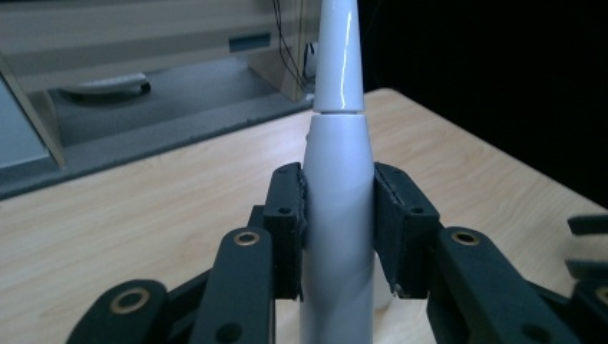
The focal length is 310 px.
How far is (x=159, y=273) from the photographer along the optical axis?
0.320 meters

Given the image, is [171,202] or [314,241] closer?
[314,241]

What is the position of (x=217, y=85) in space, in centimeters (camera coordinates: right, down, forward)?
(-54.4, -54.5, 194.6)

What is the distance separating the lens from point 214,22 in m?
1.341

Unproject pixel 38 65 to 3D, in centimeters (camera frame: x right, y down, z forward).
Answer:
(-94.5, -38.0, 109.7)

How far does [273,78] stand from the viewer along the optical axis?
1957 mm

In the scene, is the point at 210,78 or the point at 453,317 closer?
the point at 453,317

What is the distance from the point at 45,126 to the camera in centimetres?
122.6

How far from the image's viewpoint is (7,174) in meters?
1.228

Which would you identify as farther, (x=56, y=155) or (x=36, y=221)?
(x=56, y=155)

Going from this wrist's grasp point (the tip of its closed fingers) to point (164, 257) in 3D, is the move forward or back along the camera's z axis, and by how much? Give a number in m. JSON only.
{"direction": "forward", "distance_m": 0.221}

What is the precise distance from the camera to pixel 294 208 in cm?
7.7

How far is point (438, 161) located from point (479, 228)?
13.4 centimetres

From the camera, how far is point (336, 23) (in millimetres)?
96

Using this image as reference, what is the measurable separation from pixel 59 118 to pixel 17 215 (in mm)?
1558

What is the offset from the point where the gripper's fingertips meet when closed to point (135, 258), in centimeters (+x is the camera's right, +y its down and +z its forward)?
(-18.9, 9.0, 21.8)

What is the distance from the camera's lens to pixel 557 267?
35.7cm

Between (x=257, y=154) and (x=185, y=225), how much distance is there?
0.158m

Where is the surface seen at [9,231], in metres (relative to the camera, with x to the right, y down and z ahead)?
(-0.329, 0.066, 0.345)

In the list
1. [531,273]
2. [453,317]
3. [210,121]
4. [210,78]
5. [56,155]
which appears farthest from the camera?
[210,78]

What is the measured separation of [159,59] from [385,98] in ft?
3.506

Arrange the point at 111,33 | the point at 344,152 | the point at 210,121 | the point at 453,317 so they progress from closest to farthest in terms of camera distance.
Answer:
1. the point at 453,317
2. the point at 344,152
3. the point at 111,33
4. the point at 210,121

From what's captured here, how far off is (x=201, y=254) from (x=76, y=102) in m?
1.833

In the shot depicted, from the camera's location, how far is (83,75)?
1.191 m

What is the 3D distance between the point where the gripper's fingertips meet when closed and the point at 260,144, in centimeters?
39.3

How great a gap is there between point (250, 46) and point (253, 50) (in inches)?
1.10

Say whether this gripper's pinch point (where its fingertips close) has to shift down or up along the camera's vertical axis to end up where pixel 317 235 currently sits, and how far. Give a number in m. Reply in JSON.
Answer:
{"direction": "down", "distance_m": 0.017}
